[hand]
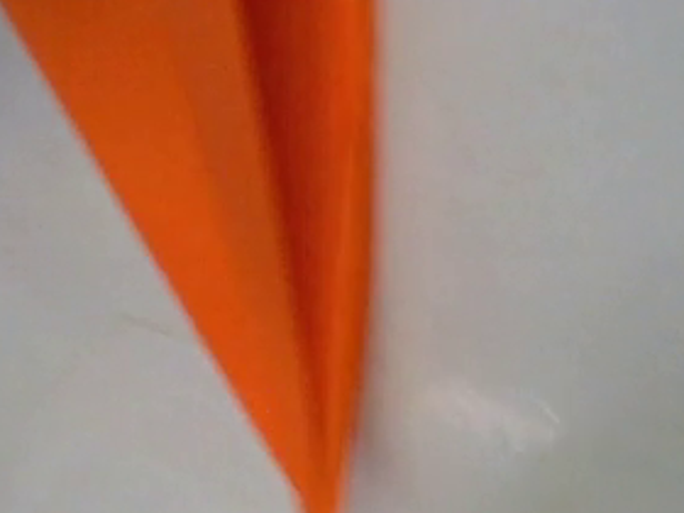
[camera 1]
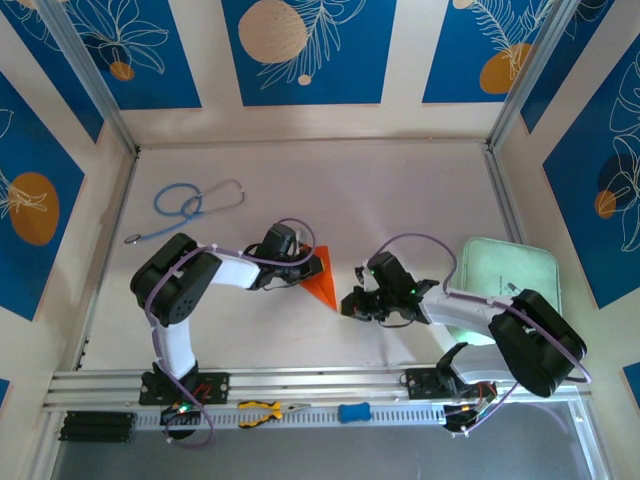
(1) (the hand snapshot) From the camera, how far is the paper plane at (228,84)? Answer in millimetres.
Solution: 109 millimetres
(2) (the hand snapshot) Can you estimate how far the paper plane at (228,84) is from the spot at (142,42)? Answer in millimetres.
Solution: 16 millimetres
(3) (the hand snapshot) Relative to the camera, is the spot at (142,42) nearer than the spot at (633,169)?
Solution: nope
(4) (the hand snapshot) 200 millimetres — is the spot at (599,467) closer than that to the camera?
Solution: yep
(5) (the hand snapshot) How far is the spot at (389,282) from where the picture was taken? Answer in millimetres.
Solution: 103 millimetres
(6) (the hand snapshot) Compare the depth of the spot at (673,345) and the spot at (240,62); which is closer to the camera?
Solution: the spot at (673,345)
